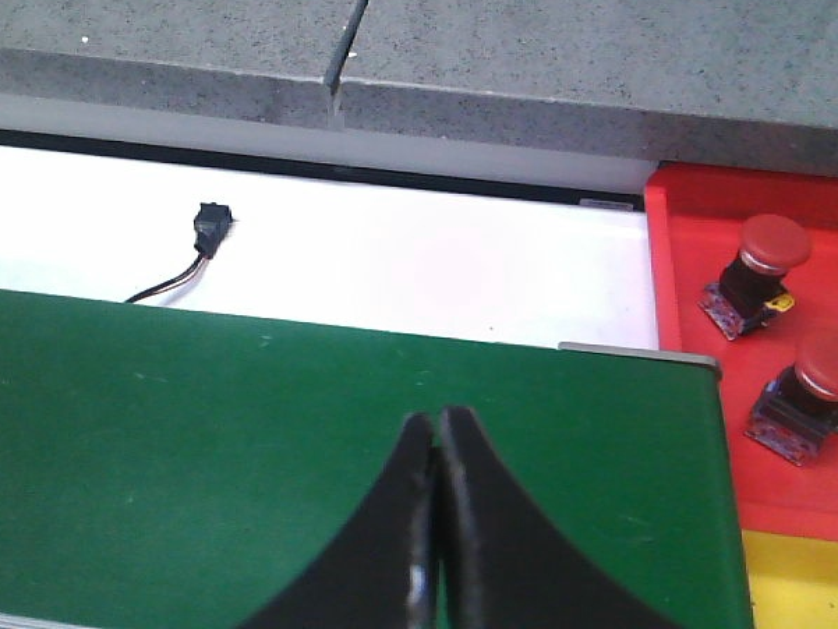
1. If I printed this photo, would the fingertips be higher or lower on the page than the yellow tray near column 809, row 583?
Higher
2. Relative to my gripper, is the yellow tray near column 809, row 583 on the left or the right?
Right
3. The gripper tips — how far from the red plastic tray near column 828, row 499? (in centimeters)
32.9 cm
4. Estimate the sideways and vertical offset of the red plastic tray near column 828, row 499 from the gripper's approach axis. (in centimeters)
Right by 20.2 cm, down by 16.4 cm
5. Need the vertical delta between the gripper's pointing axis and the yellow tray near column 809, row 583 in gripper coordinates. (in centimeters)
Down by 18.4 cm
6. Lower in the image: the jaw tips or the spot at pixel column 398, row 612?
The spot at pixel column 398, row 612
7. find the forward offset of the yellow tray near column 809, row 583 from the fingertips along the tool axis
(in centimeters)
16.5 cm
